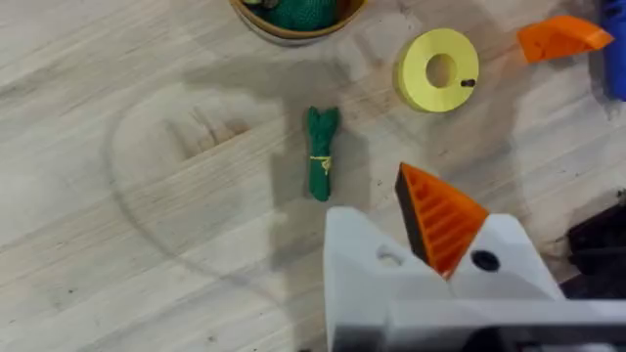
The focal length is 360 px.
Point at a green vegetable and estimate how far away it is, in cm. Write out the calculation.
Pixel: (321, 154)
Edge pixels: (322, 110), (322, 200)
Span in the image = 200 − 110 = 90 px
True span ≈ 10.1 cm
Distance from the camera = focal length × true span ÷ span in the image = 360 × 10.1 ÷ 90 = 40.4 cm
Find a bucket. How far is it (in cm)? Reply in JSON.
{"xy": [292, 15], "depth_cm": 34.5}
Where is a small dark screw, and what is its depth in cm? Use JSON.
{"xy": [469, 83], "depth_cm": 40.9}
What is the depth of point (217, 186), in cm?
39.2
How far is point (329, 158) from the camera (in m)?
0.390
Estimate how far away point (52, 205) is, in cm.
36.9
